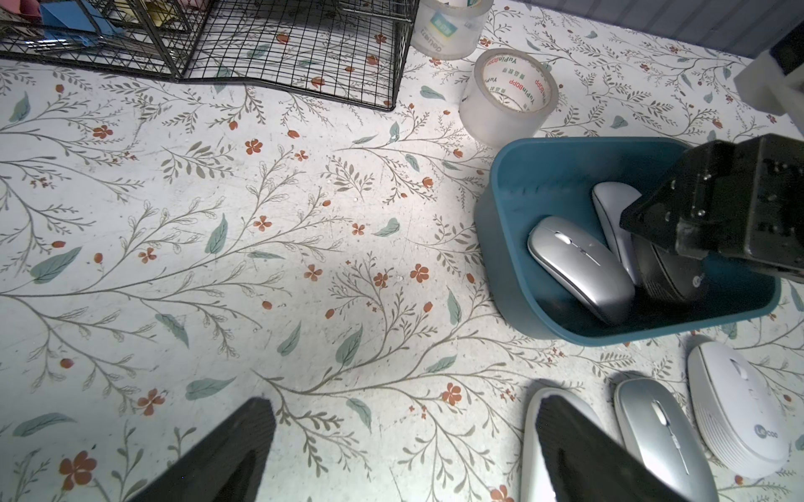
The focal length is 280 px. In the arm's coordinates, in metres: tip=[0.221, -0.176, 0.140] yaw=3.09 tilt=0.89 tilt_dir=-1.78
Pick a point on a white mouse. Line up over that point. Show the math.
White mouse: at (735, 398)
Going straight down, the gripper lands at: (370, 392)
Gap right in the picture ≈ 0.301 m
Gap up in the picture ≈ -0.008 m
Picture right, in the arm's axes = (cos(yaw), sin(yaw)) = (cos(3.09), sin(3.09)) = (-0.999, 0.052)
Picture up, in the arm's axes = (-sin(yaw), cos(yaw)) = (-0.052, -0.999)
Move = gap right × picture right + gap up × picture up = 0.301 × (-0.999, 0.052) + (-0.008) × (-0.052, -0.999) = (-0.300, 0.024) m
New position = tip + move = (0.221, -0.176) + (-0.300, 0.024) = (-0.079, -0.152) m
Length of the move = √((-0.300)² + 0.024²) = 0.301 m
Already lined up (within 0.02 m)? 0.301 ≥ 0.02, so no
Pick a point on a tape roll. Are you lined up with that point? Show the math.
Tape roll: at (503, 89)
Going straight down, the gripper lands at: (370, 392)
Gap right in the picture ≈ 0.150 m
Gap up in the picture ≈ 0.313 m
Picture right, in the arm's axes = (cos(yaw), sin(yaw)) = (cos(3.09), sin(3.09)) = (-0.999, 0.052)
Picture up, in the arm's axes = (-sin(yaw), cos(yaw)) = (-0.052, -0.999)
Move = gap right × picture right + gap up × picture up = 0.150 × (-0.999, 0.052) + 0.313 × (-0.052, -0.999) = (-0.166, -0.305) m
New position = tip + move = (0.221, -0.176) + (-0.166, -0.305) = (0.055, -0.481) m
Length of the move = √((-0.166)² + (-0.305)²) = 0.347 m
Lined up (within 0.02 m)? 0.347 ≥ 0.02, so no
